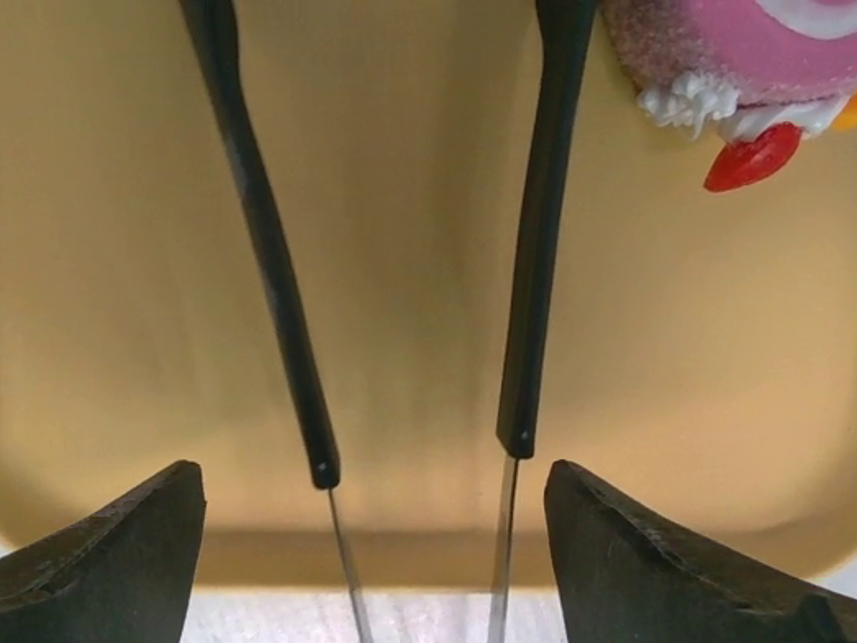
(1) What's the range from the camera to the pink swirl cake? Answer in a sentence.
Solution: It's about 0.126 m away.
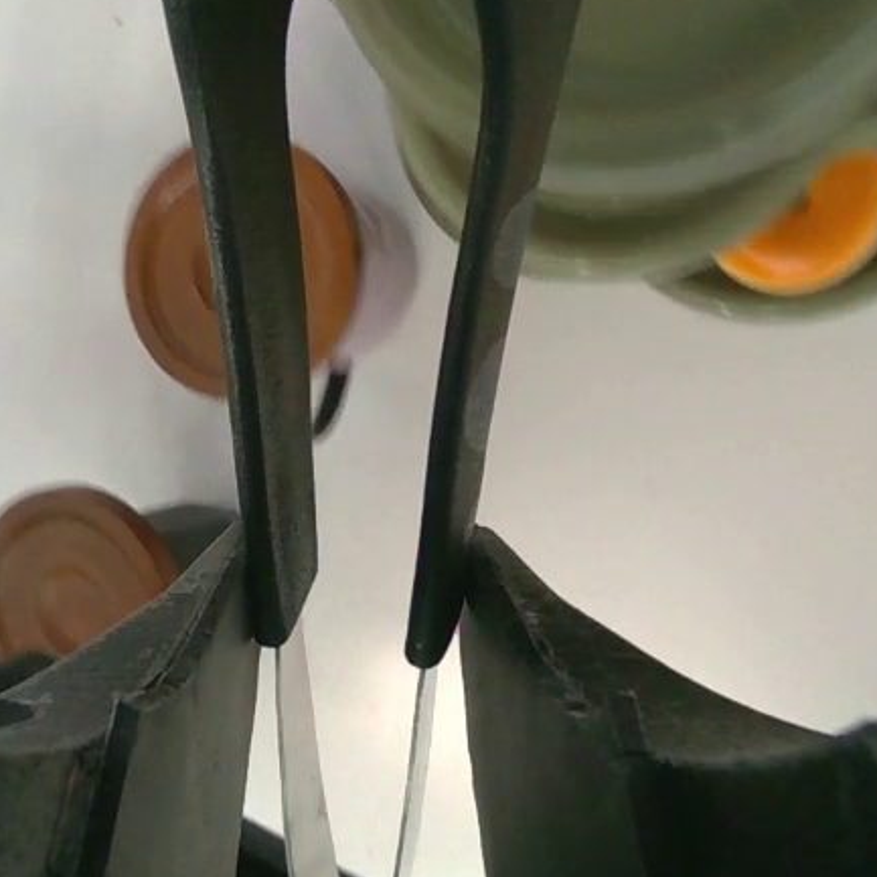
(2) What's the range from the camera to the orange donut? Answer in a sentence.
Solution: It's about 0.325 m away.
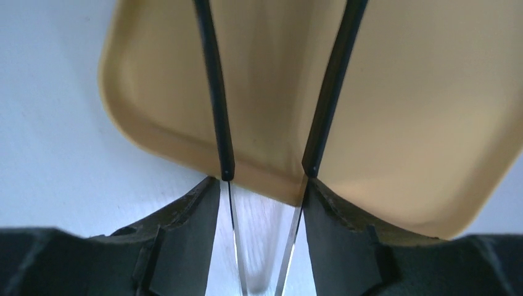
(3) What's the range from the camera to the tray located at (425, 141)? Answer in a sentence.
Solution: It's about 0.158 m away.
